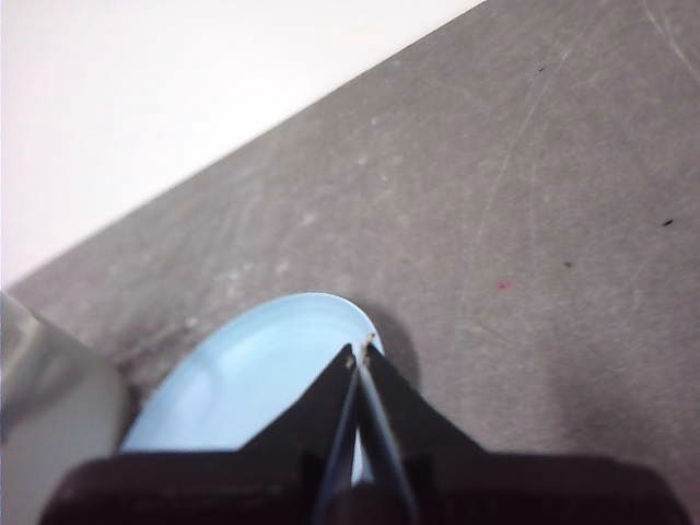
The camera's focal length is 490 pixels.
please estimate depth for pixel (453,400)
In millimeters, please.
Answer:
approximately 251 mm
Ranking pixel (20,373) and pixel (100,393) by distance from the camera, which comes out farther?
Answer:
pixel (100,393)
Looking at this photo, what's the depth of pixel (283,342), in millimeters?
Answer:
approximately 348 mm
Let me know whether pixel (523,276) is farther from the camera than 180 mm. (yes/no)
Answer:
yes
Determine whether pixel (6,117) is positioned at a distance of less than 300 mm from the camera. (yes/no)
Answer:
no
Camera-to-pixel (642,438) range, in millimeters?
Answer:
approximately 194 mm
I'm wondering how far pixel (100,393) is from pixel (642,438). In millimeters, please.
Answer:
approximately 322 mm
